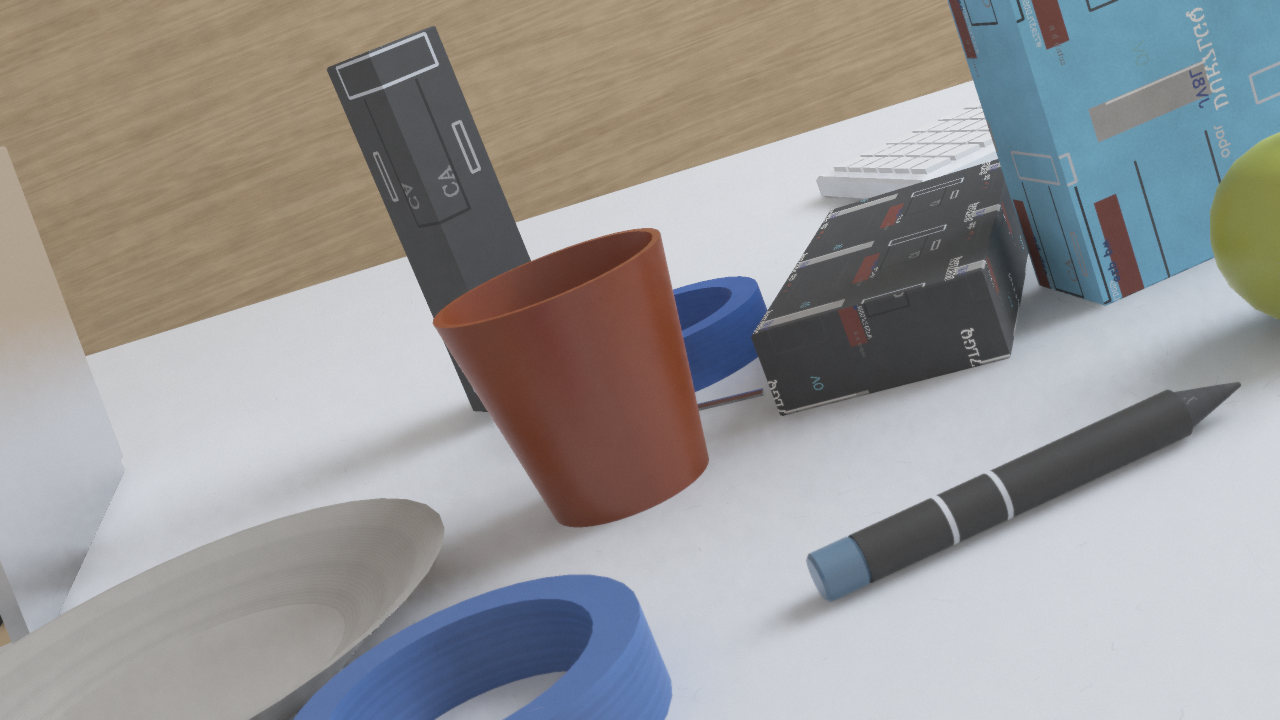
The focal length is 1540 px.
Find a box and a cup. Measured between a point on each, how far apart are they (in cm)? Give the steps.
Box: at (430, 169), depth ≈ 70.3 cm
Cup: at (586, 375), depth ≈ 52.2 cm
Gap in the image plane ≈ 12.0 cm
Depth gap = 70.3 - 52.2 = 18.1 cm
Straight-line distance = √(gap in the image plane² + depth gap²) = √(12.0² + 18.1²) = 21.7 cm
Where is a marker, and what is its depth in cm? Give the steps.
Position in the image: (1010, 489)
Opposite edges: (813, 580), (1240, 383)
Size in the image = √((1240 - 813)² + (580 - 383)²) = 470 px
Real size ≈ 13.6 cm
Distance from the camera = focal length × real size / size in the image = 1540 × 13.6 / 470 = 44.6 cm
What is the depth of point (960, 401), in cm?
52.9
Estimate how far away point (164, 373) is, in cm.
126.5
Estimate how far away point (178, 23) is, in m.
3.256
